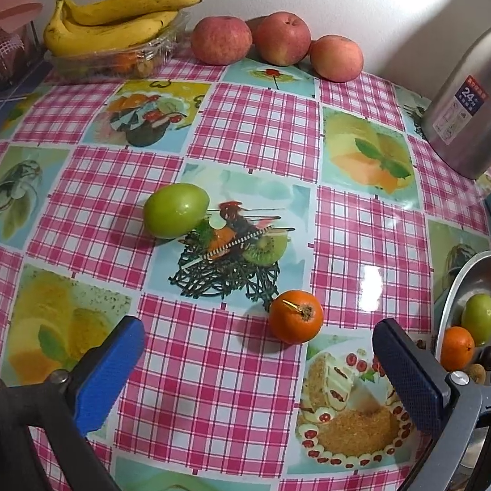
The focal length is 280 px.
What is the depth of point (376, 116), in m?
0.304
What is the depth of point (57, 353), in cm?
15.7
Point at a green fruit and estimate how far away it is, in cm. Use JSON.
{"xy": [175, 208], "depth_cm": 18.2}
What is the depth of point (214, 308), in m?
0.191
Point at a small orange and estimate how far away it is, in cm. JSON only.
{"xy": [295, 311], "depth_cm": 16.7}
